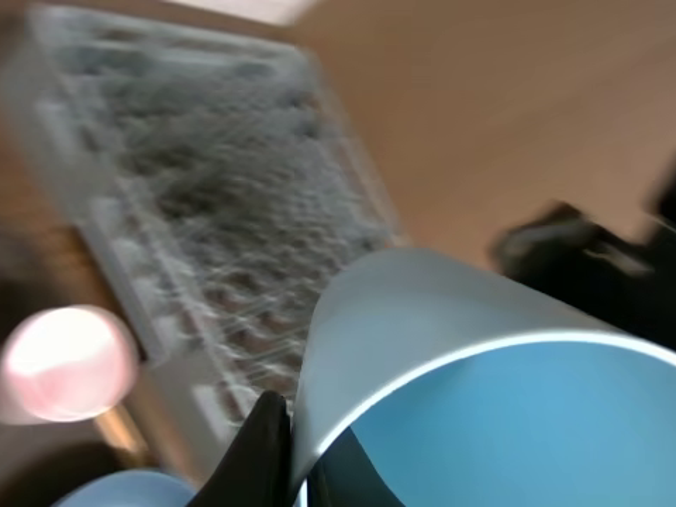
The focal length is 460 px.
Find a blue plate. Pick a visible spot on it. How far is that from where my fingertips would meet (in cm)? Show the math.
Where the fingertips would meet: pixel (293, 416), depth ≈ 9.5 cm
Blue plate: pixel (133, 487), depth ≈ 35.8 cm
Forward = object depth − fingertip depth = 35.8 − 9.5 = 26.3 cm
Right of the fingertips ≈ -12.9 cm
Down from the fingertips ≈ 15.1 cm
Total distance = √(forward² + right² + down²) = √(26.3² + (-12.9)² + 15.1²) = 33.0 cm
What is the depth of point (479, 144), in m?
0.86
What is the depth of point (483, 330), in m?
0.06
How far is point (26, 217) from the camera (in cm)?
40.8
